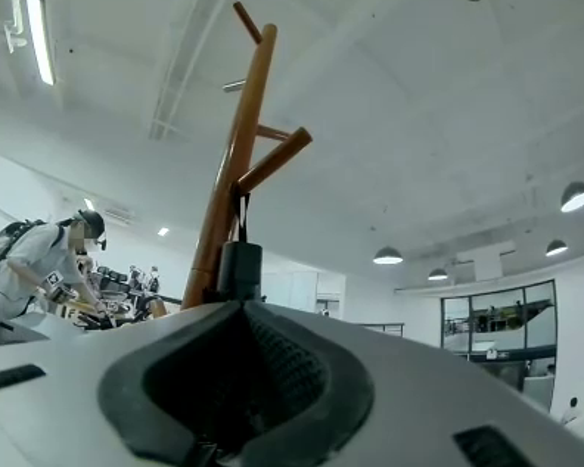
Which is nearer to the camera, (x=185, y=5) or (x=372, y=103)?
(x=185, y=5)

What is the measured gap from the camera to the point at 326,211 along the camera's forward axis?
15.921 ft

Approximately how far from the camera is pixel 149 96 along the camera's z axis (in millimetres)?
2209

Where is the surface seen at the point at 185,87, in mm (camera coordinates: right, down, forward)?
(-1255, -1768, 2103)

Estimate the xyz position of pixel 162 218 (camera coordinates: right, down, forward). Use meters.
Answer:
(-2.250, -0.198, 3.477)

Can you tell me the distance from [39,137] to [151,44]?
9.124ft

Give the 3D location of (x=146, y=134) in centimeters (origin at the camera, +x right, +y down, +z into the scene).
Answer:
(-243.7, -163.3, 297.2)

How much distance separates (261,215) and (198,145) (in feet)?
5.675

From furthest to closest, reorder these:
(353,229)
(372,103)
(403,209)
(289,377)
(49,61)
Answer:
(353,229) → (403,209) → (372,103) → (49,61) → (289,377)

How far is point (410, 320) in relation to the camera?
7044mm

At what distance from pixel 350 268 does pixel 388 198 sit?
2.017 metres

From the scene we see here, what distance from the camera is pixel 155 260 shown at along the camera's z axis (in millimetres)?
5061

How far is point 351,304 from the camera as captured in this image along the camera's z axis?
621.2 centimetres

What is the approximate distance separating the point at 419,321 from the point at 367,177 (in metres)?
5.556

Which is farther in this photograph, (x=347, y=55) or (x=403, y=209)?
(x=403, y=209)

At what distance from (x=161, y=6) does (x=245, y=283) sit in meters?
2.604

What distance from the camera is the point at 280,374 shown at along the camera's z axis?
0.282 ft

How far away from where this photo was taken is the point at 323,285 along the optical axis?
6549 millimetres

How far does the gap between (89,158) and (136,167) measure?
0.851m

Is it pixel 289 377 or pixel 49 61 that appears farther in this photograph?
pixel 49 61

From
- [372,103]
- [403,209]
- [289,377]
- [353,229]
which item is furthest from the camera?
[353,229]

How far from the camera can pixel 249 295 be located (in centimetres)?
16.5

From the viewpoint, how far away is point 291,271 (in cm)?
672.3
